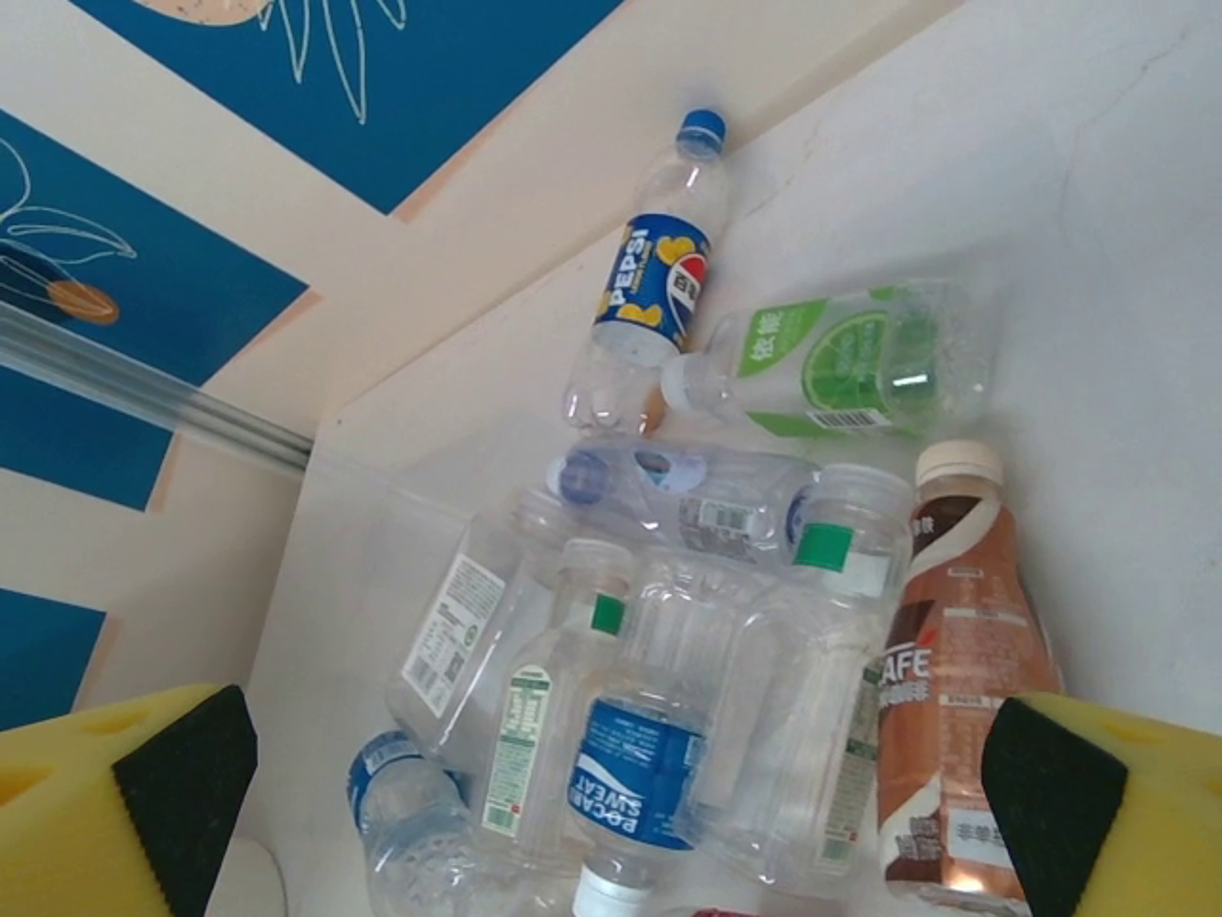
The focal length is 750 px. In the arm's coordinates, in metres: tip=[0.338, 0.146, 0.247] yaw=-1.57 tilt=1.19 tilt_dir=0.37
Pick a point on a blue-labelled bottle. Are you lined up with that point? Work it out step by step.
Blue-labelled bottle: pixel (646, 306)
Spot straight below the gripper: (1108, 861)
Offset right in the picture: about -0.136 m
Offset up in the picture: about 0.292 m
Picture right, in the arm's axes = (cos(yaw), sin(yaw)) = (cos(-1.57), sin(-1.57)) = (0.001, -1.000)
Picture up, in the arm's axes = (-sin(yaw), cos(yaw)) = (1.000, 0.001)
Move = offset right * picture right + offset up * picture up = -0.136 * (0.001, -1.000) + 0.292 * (1.000, 0.001) = (0.292, 0.136) m
New position = tip + move = (0.338, 0.146) + (0.292, 0.136) = (0.630, 0.282) m
Length of the move = sqrt(0.292^2 + 0.136^2) = 0.322 m
Lined up (within 0.02 m)? 0.322 >= 0.02, so no
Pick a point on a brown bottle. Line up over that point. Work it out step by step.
Brown bottle: pixel (965, 644)
Spot straight below the gripper: (1108, 861)
Offset right in the picture: about -0.010 m
Offset up in the picture: about 0.059 m
Picture right, in the arm's axes = (cos(yaw), sin(yaw)) = (cos(-1.57), sin(-1.57)) = (0.001, -1.000)
Picture up, in the arm's axes = (-sin(yaw), cos(yaw)) = (1.000, 0.001)
Move = offset right * picture right + offset up * picture up = -0.010 * (0.001, -1.000) + 0.059 * (1.000, 0.001) = (0.059, 0.010) m
New position = tip + move = (0.338, 0.146) + (0.059, 0.010) = (0.397, 0.156) m
Length of the move = sqrt(0.059^2 + 0.010^2) = 0.060 m
Already lined up (within 0.02 m)? 0.060 >= 0.02, so no
